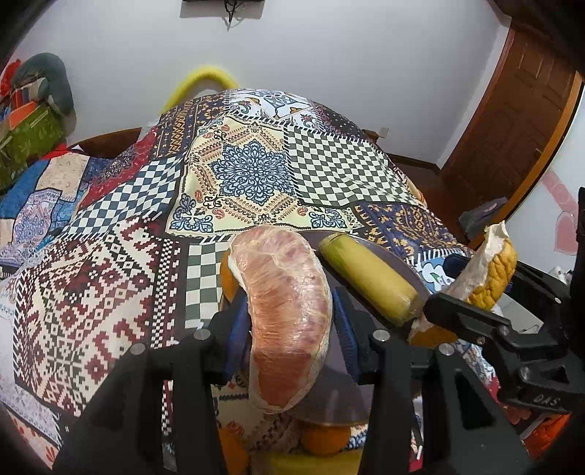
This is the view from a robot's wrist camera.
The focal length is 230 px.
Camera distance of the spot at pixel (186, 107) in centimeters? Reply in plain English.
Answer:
The distance from the camera to the spot at pixel (186, 107) is 40.9 cm.
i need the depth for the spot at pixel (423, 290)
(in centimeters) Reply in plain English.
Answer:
From the look of it, the spot at pixel (423, 290) is 19.7 cm from the camera.
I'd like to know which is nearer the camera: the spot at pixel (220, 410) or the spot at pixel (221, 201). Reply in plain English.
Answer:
Checking the spot at pixel (220, 410) against the spot at pixel (221, 201), the one with less depth is the spot at pixel (220, 410).
